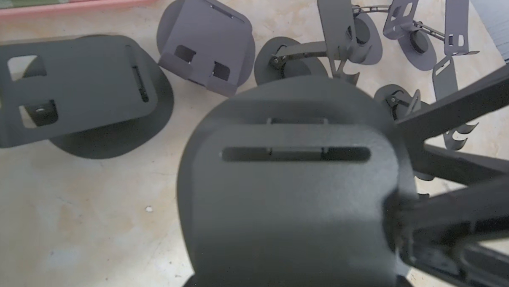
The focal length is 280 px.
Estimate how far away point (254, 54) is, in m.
0.266
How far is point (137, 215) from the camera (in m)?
0.181
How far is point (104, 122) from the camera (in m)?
0.172
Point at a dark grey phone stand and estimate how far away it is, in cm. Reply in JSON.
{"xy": [92, 92], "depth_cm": 17.4}
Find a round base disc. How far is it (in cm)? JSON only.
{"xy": [109, 141], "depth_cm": 18.5}
